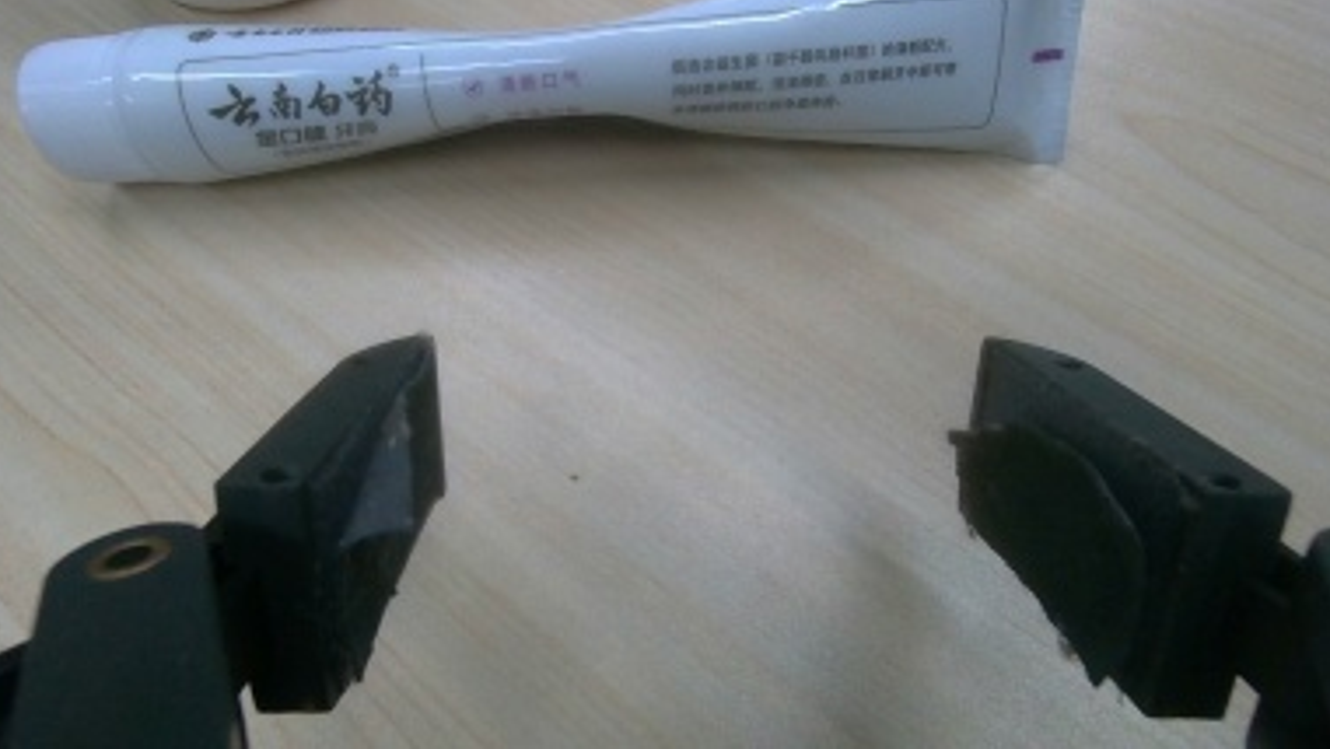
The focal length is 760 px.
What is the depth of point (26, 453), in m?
0.131
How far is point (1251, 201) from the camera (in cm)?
15.2
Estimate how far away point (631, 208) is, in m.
0.153
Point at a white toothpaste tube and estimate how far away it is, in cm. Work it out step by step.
Location: (904, 47)
Opposite edges: (59, 164), (1076, 33)
Size in the image = sqrt((1076 - 59)^2 + (164 - 33)^2) = 1025 px
True size ≈ 19.3 cm
Distance from the camera = focal length * true size / size in the image = 760 * 19.3 / 1025 = 14.3 cm
